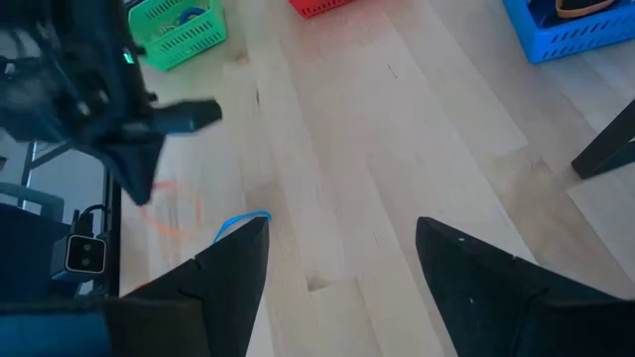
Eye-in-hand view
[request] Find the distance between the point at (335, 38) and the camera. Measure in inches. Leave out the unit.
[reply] 16.3
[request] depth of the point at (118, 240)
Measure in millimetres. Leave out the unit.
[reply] 417
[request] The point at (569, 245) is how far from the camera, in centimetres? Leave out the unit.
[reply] 24.6
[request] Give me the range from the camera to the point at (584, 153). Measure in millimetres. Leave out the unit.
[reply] 240
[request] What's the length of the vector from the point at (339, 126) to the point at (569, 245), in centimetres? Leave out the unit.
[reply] 23.1
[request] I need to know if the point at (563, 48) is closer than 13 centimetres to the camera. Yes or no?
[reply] No.
